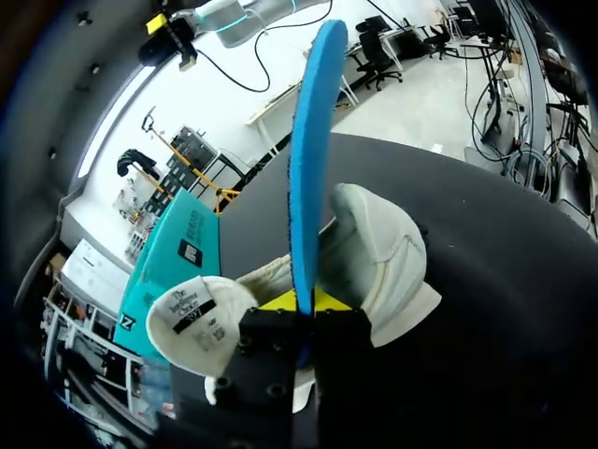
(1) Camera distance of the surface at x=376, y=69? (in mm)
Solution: 2307
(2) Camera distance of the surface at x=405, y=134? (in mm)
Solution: 1491
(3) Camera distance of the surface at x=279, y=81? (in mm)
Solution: 2493
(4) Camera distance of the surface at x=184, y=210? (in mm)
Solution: 428
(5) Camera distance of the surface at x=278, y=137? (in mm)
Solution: 2941
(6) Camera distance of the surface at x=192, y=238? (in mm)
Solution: 377
